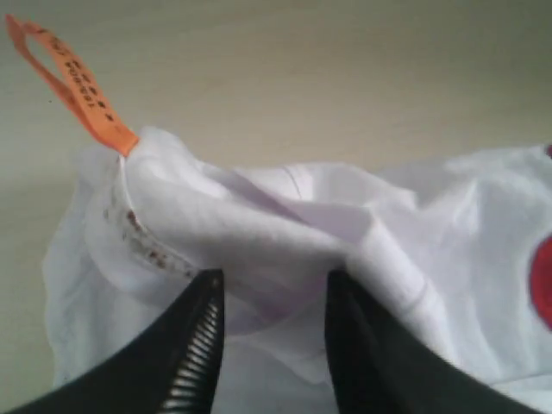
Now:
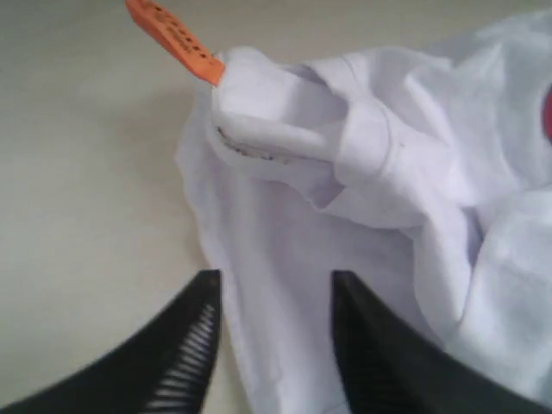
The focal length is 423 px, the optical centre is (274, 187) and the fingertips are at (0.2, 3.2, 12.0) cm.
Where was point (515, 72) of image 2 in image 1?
[493, 221]
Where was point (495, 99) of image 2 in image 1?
[469, 253]
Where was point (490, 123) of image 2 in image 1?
[463, 283]
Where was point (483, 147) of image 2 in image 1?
[455, 311]
